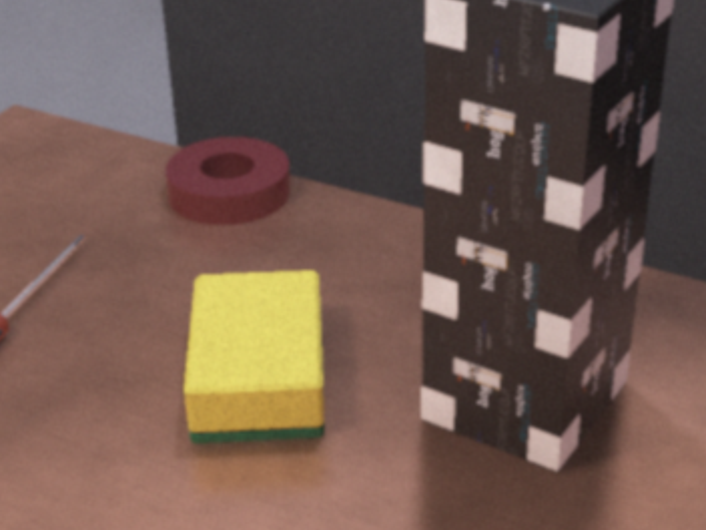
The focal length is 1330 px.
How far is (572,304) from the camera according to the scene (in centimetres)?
53.4

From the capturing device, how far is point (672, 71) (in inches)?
33.85

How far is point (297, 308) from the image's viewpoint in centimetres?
64.0

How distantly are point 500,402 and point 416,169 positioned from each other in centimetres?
43.9

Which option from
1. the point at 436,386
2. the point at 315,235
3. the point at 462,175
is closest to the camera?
the point at 462,175

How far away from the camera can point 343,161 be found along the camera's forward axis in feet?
3.38

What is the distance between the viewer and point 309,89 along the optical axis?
3.321 ft

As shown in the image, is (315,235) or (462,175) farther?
(315,235)

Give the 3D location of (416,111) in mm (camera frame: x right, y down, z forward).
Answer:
(46, -112, 974)

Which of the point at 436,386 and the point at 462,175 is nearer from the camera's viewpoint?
the point at 462,175

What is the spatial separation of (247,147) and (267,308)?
0.19 meters

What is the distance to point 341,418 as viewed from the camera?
24.37 inches

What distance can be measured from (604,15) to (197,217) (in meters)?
0.35

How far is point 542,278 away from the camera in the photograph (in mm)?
536

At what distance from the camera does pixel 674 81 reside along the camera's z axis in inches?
33.96

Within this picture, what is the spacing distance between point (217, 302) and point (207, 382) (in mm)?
63

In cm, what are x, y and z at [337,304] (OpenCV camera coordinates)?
(-0.8, 2.1, 69.8)
